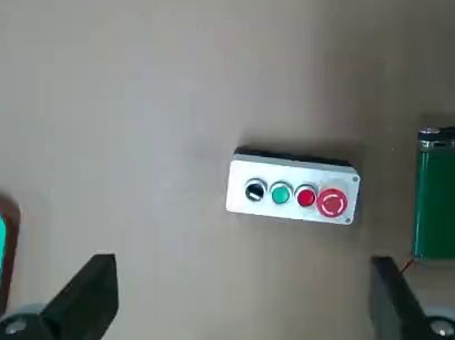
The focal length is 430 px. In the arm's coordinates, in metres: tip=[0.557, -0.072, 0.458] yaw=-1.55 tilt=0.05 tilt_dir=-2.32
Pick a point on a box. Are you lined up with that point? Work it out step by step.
Box: at (293, 188)
Where the gripper would land: (257, 107)
Error right in the image ≈ 0.046 m
Error up in the image ≈ -0.098 m
Image right, in the arm's axes = (cos(yaw), sin(yaw)) = (cos(-1.55), sin(-1.55)) = (0.021, -1.000)
Image up, in the arm's axes = (-sin(yaw), cos(yaw)) = (1.000, 0.021)
Move = error right · image right + error up · image up = 0.046 · (0.021, -1.000) + (-0.098) · (1.000, 0.021) = (-0.097, -0.048) m
New position = tip + move = (0.557, -0.072) + (-0.097, -0.048) = (0.460, -0.120) m
Length of the move = √((-0.097)² + (-0.048)²) = 0.108 m
Lined up (within 0.02 m)? 0.108 ≥ 0.02, so no
